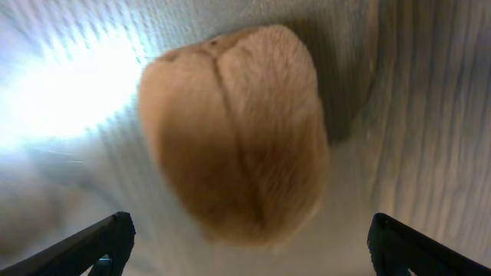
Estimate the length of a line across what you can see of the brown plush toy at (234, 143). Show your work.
True span: about 6.7 cm
Opposite edges: (158, 164), (322, 120)
Apparent span = sqrt((322 - 158)^2 + (164 - 120)^2) = 170 px
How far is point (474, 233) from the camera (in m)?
0.219
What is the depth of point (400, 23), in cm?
14.7
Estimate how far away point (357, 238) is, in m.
0.215
